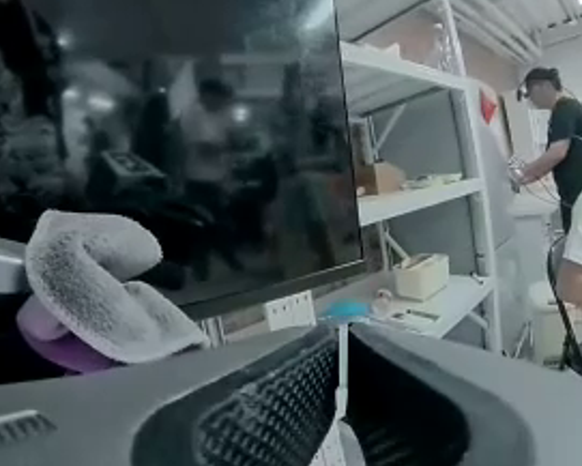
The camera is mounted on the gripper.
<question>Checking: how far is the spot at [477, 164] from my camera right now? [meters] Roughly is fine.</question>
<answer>Roughly 1.31 meters.</answer>
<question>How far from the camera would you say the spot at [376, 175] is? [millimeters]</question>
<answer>Roughly 1249 millimeters.</answer>
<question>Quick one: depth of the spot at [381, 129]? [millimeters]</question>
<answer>Roughly 1728 millimeters.</answer>
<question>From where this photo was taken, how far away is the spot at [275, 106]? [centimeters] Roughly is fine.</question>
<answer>Roughly 26 centimeters.</answer>
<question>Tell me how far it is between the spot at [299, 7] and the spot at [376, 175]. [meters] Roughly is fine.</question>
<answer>Roughly 1.05 meters.</answer>
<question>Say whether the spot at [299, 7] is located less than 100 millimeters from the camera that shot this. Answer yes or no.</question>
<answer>No.</answer>
